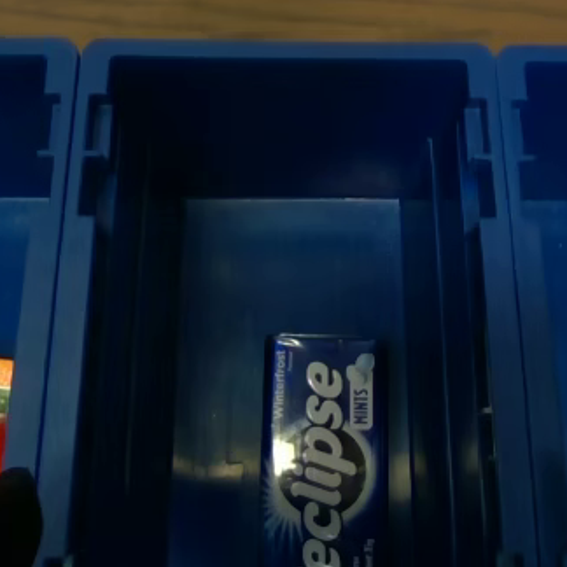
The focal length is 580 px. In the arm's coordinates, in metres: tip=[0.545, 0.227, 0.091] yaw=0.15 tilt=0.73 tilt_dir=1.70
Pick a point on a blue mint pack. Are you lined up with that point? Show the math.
Blue mint pack: at (324, 466)
Where the gripper would land if it went straight down: (315, 456)
Error right in the picture ~ 0.003 m
Error up in the picture ~ -0.003 m
Picture right, in the arm's axes = (cos(yaw), sin(yaw)) = (cos(0.15), sin(0.15)) = (0.989, 0.149)
Picture up, in the arm's axes = (-sin(yaw), cos(yaw)) = (-0.149, 0.989)
Move = error right * picture right + error up * picture up = 0.003 * (0.989, 0.149) + (-0.003) * (-0.149, 0.989) = (0.003, -0.003) m
Goal = tip + move = (0.545, 0.227) + (0.003, -0.003) = (0.548, 0.224) m
Distance to move = sqrt(0.003**2 + (-0.003)**2) = 0.004 m
Lined up (within 0.02 m)? 0.004 < 0.02, so yes
